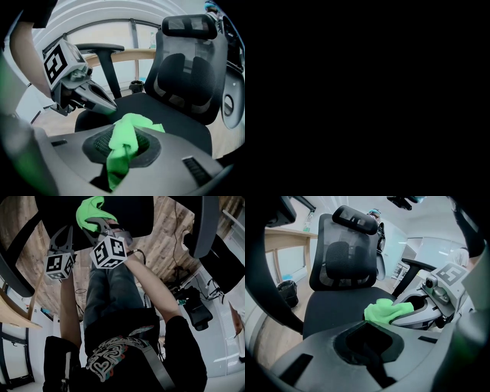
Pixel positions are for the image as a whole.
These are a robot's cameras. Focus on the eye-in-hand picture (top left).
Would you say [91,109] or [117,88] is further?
[117,88]

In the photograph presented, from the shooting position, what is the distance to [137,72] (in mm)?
1433

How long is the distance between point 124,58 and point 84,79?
0.490m

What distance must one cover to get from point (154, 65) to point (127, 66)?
1.215 metres

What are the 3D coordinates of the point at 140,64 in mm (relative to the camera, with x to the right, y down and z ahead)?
(476, -860, 1401)

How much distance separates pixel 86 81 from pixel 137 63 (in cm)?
145.1

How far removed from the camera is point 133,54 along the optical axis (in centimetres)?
45.7

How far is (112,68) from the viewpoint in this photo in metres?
0.265

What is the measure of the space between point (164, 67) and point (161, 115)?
0.278 meters

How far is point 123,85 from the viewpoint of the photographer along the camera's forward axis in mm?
1614

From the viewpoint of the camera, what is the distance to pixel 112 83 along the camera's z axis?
0.308 metres

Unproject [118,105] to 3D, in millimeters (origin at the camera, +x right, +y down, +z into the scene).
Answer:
(-20, 40, 277)

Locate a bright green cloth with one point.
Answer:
(128, 132)

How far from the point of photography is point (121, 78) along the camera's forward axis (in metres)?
1.556

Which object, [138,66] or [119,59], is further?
[138,66]

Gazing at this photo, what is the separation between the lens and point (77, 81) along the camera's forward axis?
0.096 metres

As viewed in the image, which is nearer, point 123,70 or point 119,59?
point 119,59

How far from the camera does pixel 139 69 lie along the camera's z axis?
147.4cm

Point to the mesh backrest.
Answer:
[191,76]

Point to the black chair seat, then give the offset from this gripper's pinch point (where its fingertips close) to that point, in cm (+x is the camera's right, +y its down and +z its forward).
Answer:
[172,114], offset (24.2, 3.2, 11.5)
